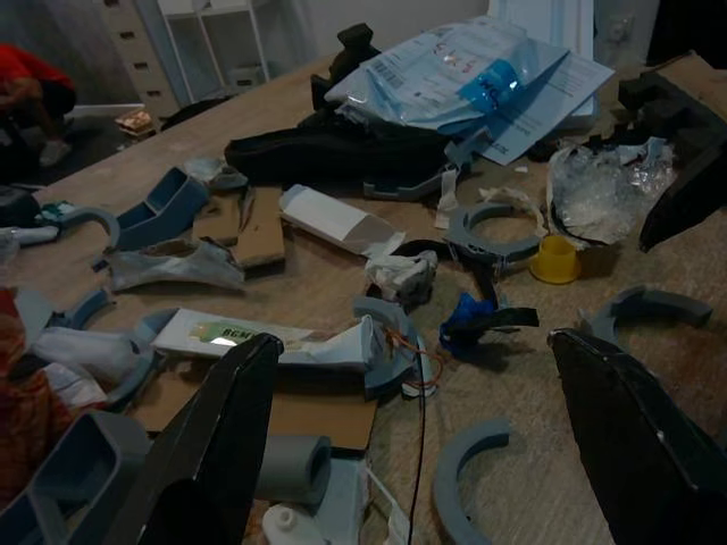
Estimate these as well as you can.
**Question:** For a two-finger grasp, how wide is the yellow cap at column 553, row 266? Answer in a sentence.
**Answer:** The estimated width of the yellow cap at column 553, row 266 is 2.7 centimetres.

**Question:** If I'm looking through this camera, how far away is the yellow cap at column 553, row 266? Answer in a sentence.
**Answer:** The yellow cap at column 553, row 266 lies at roughly 28.1 centimetres from the camera.

